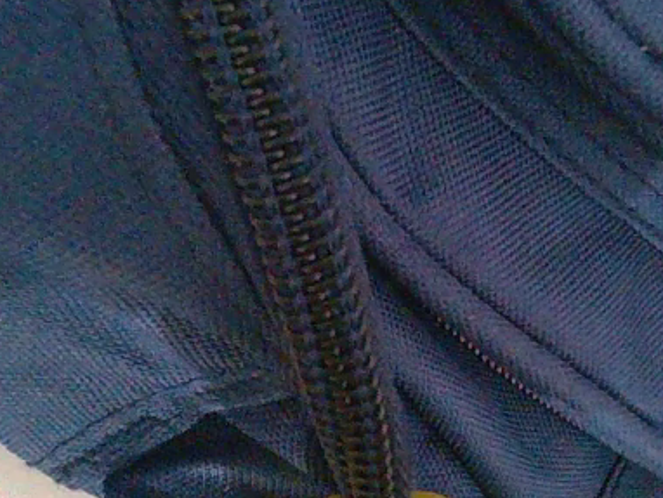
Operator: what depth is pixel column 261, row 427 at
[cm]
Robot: 10.0 centimeters
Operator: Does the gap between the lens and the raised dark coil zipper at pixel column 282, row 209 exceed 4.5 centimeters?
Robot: yes
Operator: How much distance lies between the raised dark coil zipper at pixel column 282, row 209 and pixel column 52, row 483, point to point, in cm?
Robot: 7.2 centimeters
